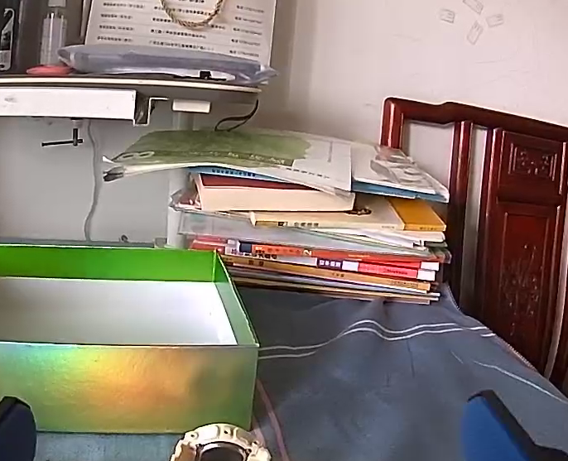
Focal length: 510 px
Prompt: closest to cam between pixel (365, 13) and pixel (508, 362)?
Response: pixel (508, 362)

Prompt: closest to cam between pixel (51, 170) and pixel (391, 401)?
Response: pixel (391, 401)

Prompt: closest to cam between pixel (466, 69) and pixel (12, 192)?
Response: pixel (12, 192)

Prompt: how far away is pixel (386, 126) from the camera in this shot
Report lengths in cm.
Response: 82.3

